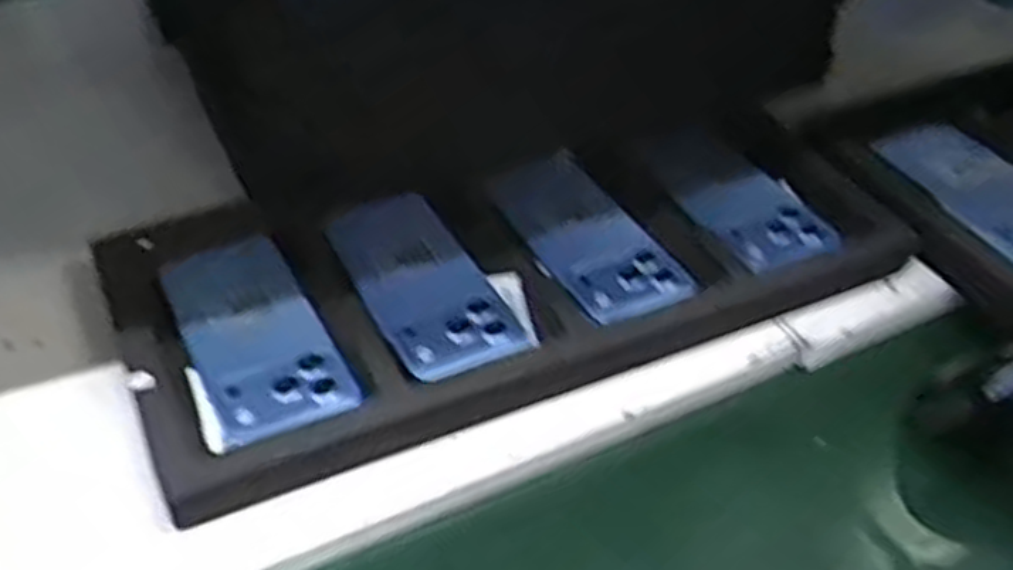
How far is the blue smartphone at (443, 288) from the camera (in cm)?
62.5
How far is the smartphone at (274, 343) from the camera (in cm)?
60.1
